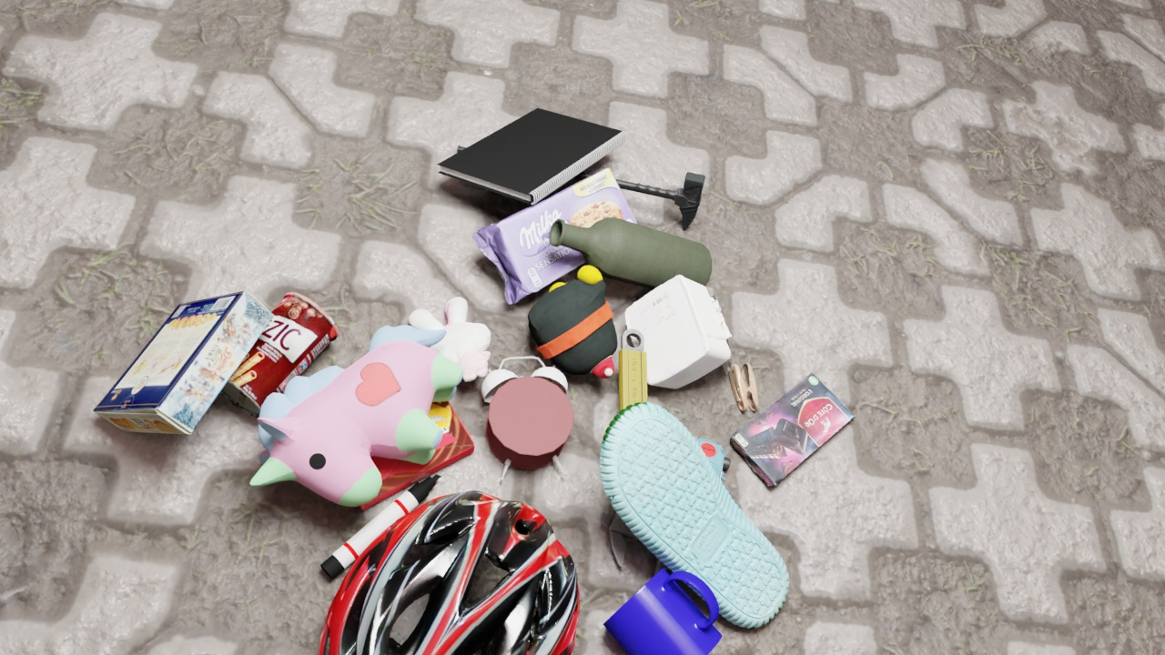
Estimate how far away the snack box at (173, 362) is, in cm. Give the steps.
Opposite edges: (246, 292), (131, 432)
Real size ≈ 18.0 cm
Size in the image = √((246 - 131)² + (432 - 292)²) = 181 px
Focal length ≈ 840 px
Depth = focal length × real size / size in the image = 840 × 18.0 / 181 = 83.5 cm
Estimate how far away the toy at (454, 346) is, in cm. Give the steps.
Opposite edges: (420, 308), (485, 376)
Real size ≈ 10.6 cm
Size in the image = √((485 - 420)² + (376 - 308)²) = 94 px
Depth = focal length × real size / size in the image = 840 × 10.6 / 94 = 94.7 cm
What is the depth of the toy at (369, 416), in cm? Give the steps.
Opposite edges: (252, 485), (460, 366)
Real size ≈ 23.9 cm
Size in the image = √((460 - 252)² + (485 - 366)²) = 240 px
Depth = focal length × real size / size in the image = 840 × 23.9 / 240 = 83.7 cm
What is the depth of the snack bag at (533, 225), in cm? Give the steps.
Opposite edges: (495, 266), (626, 200)
Real size ≈ 17.9 cm
Size in the image = √((626 - 495)² + (266 - 200)²) = 147 px
Depth = focal length × real size / size in the image = 840 × 17.9 / 147 = 102.3 cm
